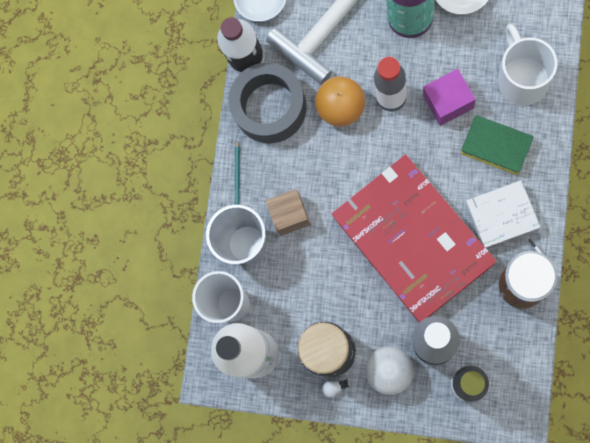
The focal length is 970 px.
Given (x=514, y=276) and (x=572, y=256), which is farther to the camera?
(x=572, y=256)

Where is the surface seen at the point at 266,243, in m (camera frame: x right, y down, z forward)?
(-0.042, 0.033, 1.421)

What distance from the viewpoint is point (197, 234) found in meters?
2.41

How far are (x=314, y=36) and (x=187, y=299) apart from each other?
1.09 meters

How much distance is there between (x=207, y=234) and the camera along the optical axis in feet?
4.42

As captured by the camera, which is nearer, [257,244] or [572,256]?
[257,244]

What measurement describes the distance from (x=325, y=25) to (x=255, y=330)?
1.589 ft

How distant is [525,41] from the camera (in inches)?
53.53

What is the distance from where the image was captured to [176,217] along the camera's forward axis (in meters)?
2.42

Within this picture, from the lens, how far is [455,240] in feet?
4.48

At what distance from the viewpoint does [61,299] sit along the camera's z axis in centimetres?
242.6

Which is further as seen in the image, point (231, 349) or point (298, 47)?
point (298, 47)

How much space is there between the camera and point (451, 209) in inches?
54.05

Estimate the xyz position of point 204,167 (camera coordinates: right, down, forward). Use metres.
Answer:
(-0.229, -0.136, 2.439)

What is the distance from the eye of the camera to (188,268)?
7.869 ft

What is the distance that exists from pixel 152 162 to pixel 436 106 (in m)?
1.21

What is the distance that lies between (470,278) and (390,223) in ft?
0.45
